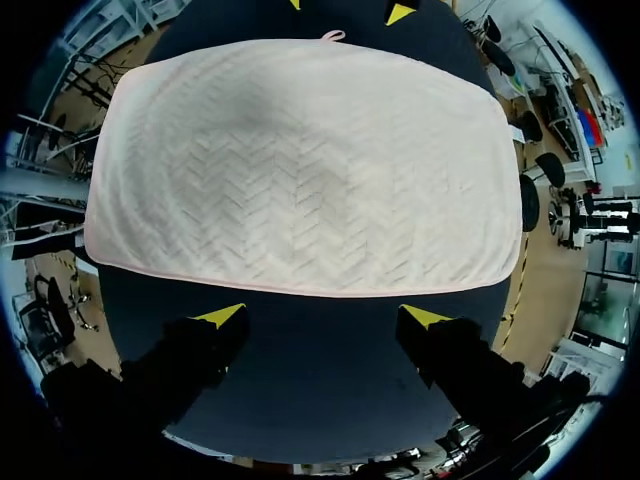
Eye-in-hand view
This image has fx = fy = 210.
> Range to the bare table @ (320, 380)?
8.8 in
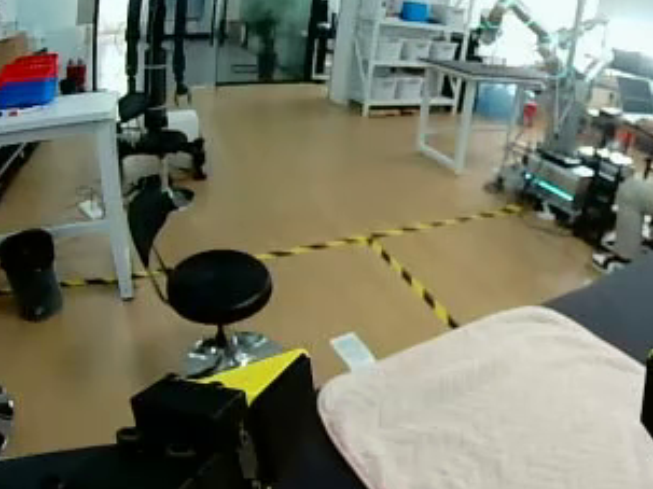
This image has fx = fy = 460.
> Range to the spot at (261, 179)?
103.4 in
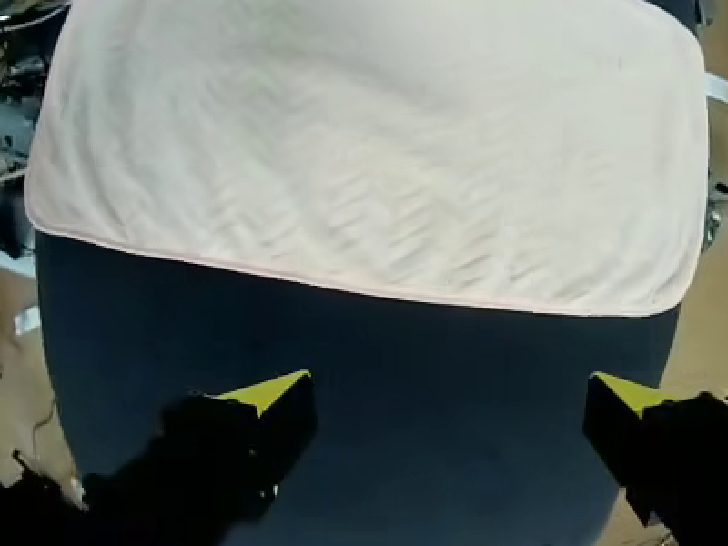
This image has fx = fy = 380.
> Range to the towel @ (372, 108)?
11.1 in
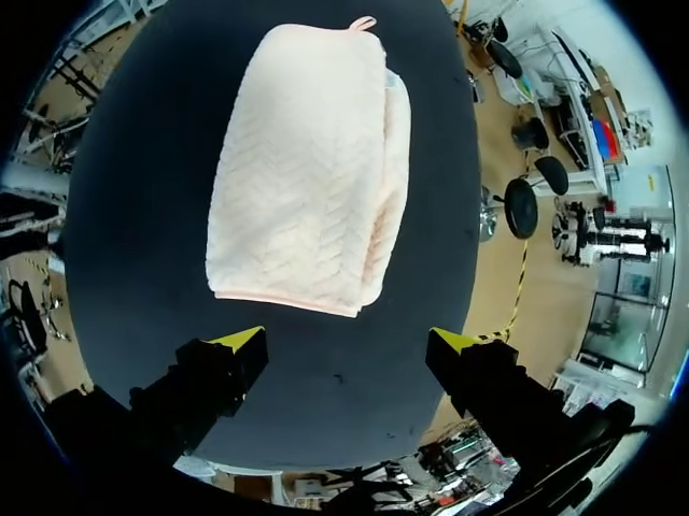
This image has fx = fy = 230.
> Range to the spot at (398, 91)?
9.4 in
